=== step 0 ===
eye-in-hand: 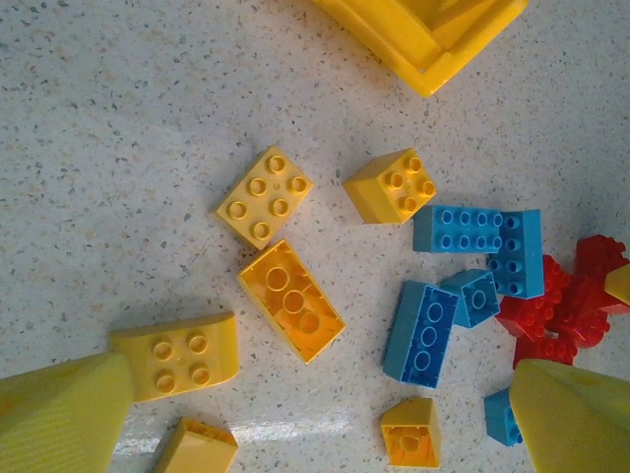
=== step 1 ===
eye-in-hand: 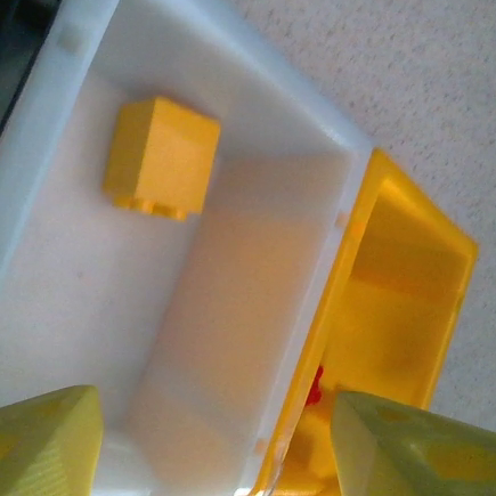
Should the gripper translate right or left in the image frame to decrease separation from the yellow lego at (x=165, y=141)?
left
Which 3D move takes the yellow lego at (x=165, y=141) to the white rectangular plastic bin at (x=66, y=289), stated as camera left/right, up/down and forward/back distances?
left by 44 mm; down by 58 mm; forward by 19 mm
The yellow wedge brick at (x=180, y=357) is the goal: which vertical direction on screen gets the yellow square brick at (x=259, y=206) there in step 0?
down
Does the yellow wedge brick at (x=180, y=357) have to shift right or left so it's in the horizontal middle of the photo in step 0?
right
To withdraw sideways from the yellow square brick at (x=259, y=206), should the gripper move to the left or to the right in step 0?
right
